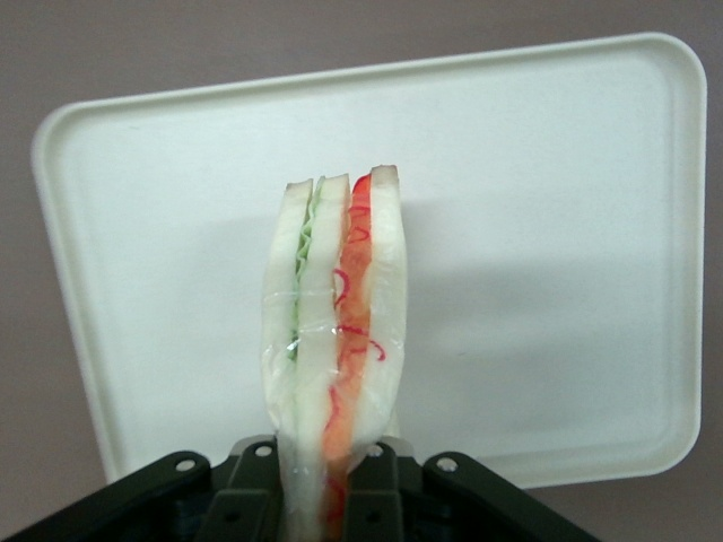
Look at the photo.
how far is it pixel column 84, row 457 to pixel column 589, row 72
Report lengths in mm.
about 398mm

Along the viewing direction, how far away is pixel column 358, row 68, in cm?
about 24.8cm

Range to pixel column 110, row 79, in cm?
about 25.1cm

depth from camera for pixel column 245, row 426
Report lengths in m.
about 0.285m

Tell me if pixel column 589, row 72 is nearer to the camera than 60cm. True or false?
true

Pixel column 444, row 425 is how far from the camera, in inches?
about 11.2in

